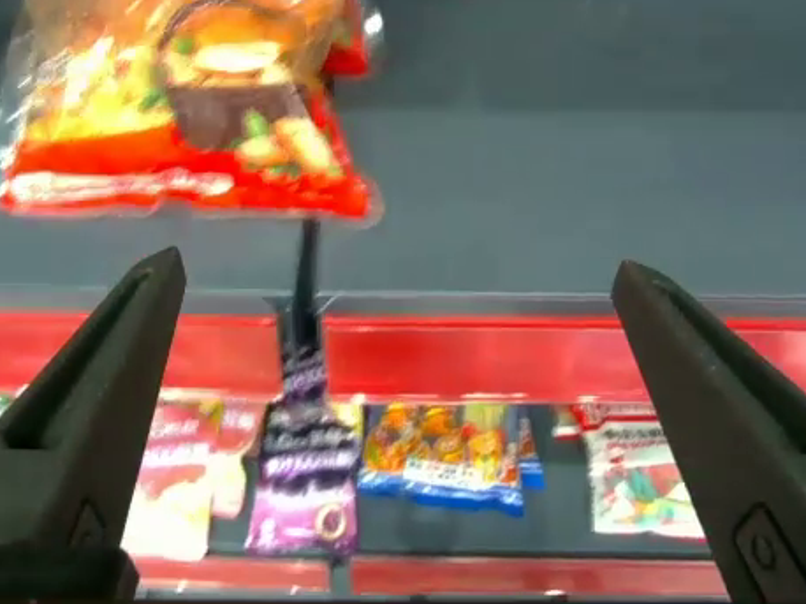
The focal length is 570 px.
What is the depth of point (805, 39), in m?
0.35
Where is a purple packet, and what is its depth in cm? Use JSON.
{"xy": [303, 509], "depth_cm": 58.1}
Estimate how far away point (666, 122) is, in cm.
30.8
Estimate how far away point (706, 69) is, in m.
0.34
